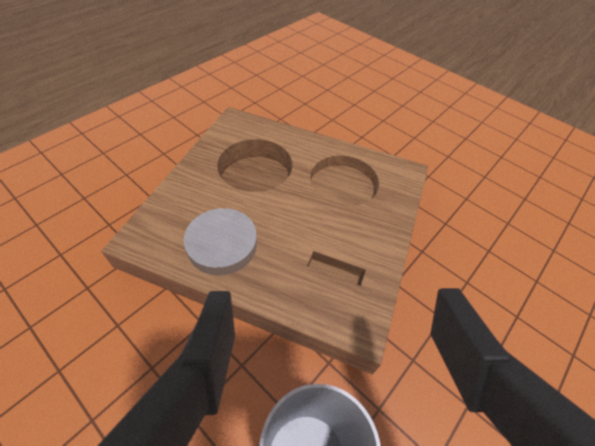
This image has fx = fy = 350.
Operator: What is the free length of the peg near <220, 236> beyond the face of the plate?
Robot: about 9 mm
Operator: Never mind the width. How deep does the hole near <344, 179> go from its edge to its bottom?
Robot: about 10 mm
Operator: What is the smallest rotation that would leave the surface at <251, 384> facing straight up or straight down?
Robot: about 0 degrees
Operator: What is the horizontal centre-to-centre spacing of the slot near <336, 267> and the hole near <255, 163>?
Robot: about 94 mm
